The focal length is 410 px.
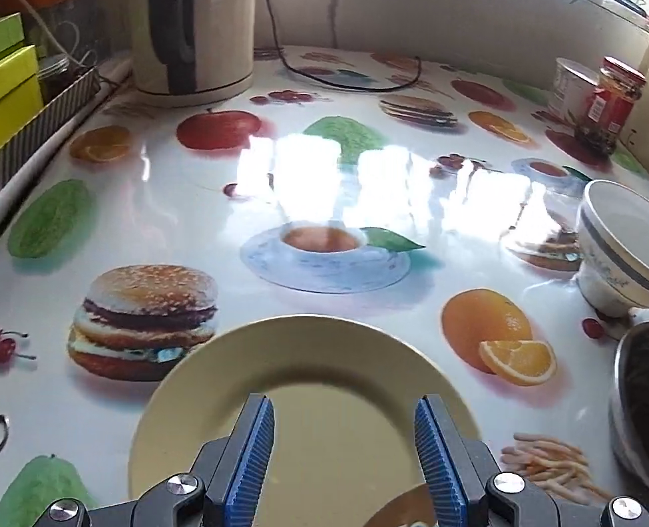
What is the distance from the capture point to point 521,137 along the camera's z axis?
44.4cm

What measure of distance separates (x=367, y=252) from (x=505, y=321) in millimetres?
103

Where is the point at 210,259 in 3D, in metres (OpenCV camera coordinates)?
(-0.074, -0.003, 0.258)

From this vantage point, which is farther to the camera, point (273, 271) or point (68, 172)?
point (68, 172)

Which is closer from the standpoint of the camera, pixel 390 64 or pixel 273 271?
pixel 273 271

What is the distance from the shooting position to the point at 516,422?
0.643ft

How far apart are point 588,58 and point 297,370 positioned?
76.8cm

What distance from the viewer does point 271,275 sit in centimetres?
25.4

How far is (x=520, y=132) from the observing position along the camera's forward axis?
1.495 feet

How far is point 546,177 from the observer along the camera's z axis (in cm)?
38.3

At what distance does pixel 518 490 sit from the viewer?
0.216 ft

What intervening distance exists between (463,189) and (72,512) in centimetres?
34.9

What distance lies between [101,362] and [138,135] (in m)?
0.248

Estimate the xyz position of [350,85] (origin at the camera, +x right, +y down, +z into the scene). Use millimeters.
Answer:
(31, -224, 479)

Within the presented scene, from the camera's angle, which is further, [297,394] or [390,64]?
[390,64]

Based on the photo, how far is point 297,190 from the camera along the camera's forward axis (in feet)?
1.031

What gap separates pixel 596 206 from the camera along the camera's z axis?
0.249 metres

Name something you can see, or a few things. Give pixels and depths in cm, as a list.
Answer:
- plates (304, 388): 18.1 cm
